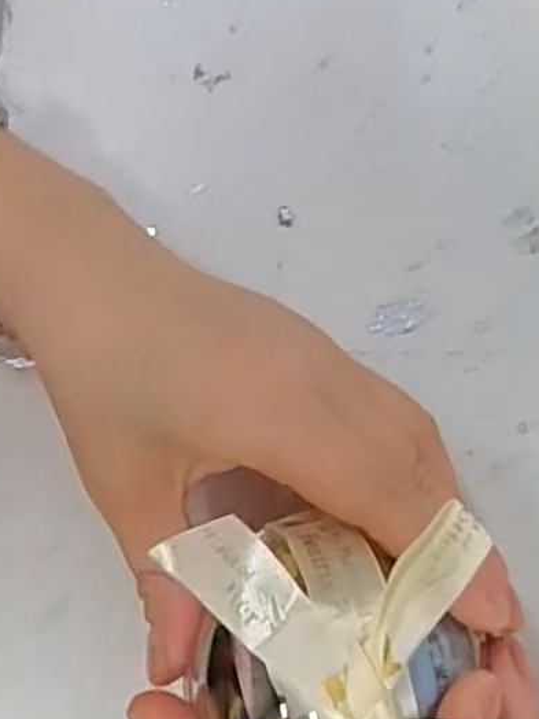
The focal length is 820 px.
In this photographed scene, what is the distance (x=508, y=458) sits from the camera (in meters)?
0.275

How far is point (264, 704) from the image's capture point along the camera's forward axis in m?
0.214

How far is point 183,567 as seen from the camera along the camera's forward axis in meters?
0.190

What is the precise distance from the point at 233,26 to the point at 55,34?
0.069 m

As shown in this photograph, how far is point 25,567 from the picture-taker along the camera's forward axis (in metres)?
0.279

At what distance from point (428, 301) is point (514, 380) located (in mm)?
41

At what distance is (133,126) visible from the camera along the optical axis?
314 mm

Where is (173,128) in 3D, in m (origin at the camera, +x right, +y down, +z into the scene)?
(-0.035, -0.088, 0.313)

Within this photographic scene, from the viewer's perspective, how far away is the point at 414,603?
0.598 feet

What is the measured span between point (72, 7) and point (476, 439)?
22.8 centimetres

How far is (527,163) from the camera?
301 mm

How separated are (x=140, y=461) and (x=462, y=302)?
13.0 centimetres

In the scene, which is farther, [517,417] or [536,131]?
[536,131]

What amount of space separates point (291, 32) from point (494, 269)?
0.407 ft

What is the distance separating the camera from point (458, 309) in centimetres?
28.7

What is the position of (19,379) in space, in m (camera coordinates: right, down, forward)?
(-0.084, 0.006, 0.295)

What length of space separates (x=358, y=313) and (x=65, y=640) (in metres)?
0.142

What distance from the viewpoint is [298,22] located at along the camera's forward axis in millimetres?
320

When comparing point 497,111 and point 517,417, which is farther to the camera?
point 497,111

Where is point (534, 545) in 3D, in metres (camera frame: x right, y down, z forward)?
(0.088, 0.061, 0.269)

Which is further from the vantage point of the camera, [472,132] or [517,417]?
[472,132]
